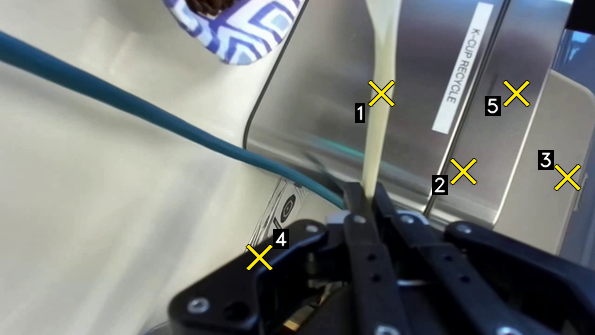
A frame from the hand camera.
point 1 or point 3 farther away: Point 3
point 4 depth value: 103 millimeters
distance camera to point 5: 258 millimeters
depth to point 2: 253 millimeters
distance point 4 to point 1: 69 millimeters
